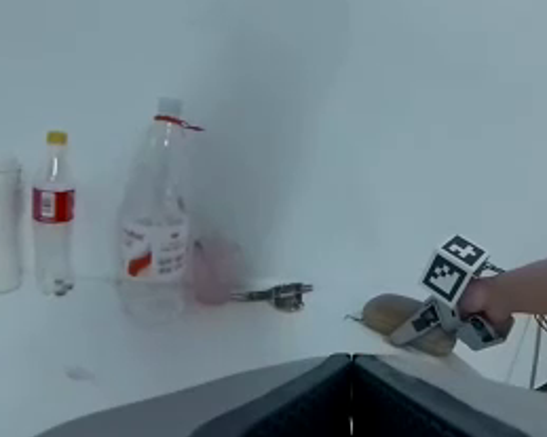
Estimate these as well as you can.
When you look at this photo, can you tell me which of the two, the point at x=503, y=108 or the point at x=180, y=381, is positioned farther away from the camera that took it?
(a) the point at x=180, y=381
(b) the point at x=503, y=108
b
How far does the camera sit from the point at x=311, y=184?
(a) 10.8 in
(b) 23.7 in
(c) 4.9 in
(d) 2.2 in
b
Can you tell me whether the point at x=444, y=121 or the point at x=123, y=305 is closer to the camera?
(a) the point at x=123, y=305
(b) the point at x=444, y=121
a
